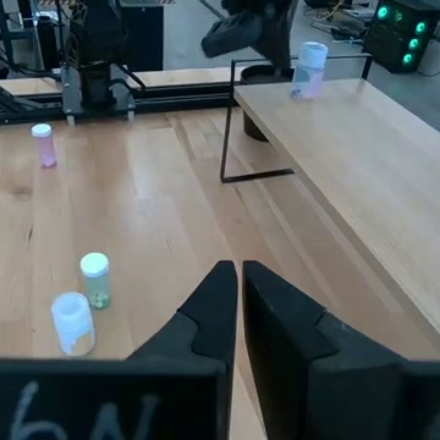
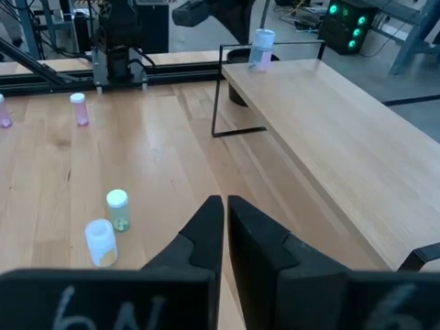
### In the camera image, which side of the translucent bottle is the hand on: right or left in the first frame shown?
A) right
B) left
A)

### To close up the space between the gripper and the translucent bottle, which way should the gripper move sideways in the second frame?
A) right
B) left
B)

